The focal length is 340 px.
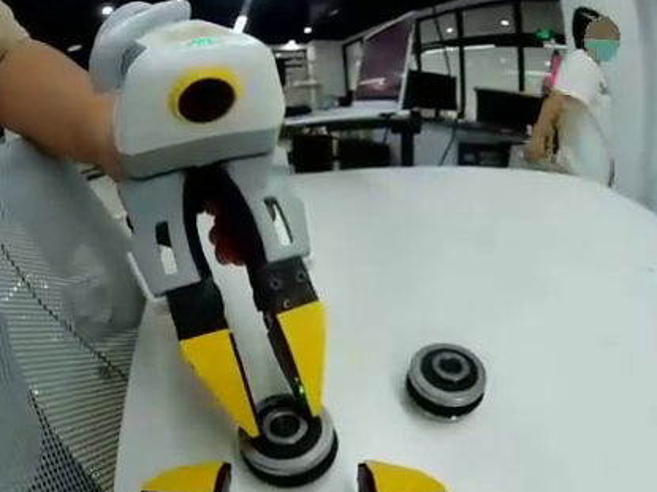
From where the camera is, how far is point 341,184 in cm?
54.1

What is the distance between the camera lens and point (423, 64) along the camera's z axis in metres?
3.779

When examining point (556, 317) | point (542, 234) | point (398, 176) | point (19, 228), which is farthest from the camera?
point (398, 176)

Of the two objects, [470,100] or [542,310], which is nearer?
[542,310]

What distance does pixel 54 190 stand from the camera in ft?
0.681

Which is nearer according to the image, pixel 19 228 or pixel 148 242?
pixel 148 242

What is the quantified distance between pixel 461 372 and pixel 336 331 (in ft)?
0.290

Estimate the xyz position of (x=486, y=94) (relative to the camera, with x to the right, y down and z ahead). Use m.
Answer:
(1.515, -1.490, 2.713)

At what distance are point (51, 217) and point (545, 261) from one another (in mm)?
463

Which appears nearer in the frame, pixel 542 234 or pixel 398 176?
pixel 542 234

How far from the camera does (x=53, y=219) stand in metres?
0.198

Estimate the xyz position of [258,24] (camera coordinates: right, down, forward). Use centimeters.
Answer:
(-84.1, -309.4, 380.2)

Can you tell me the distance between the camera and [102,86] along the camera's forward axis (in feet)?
0.371

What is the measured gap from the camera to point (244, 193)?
151mm

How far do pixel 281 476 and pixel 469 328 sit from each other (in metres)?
0.160

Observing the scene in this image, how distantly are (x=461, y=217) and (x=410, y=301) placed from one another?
216 millimetres

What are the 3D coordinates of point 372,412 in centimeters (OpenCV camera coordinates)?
(2.4, 8.3, 15.3)

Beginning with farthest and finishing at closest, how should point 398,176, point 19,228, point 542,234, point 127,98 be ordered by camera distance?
point 398,176, point 542,234, point 19,228, point 127,98

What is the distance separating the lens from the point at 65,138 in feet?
0.617

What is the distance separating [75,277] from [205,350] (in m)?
0.166

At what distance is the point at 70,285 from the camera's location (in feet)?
0.627

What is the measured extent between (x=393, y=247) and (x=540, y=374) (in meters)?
0.188

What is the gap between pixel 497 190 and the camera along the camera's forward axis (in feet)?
1.800
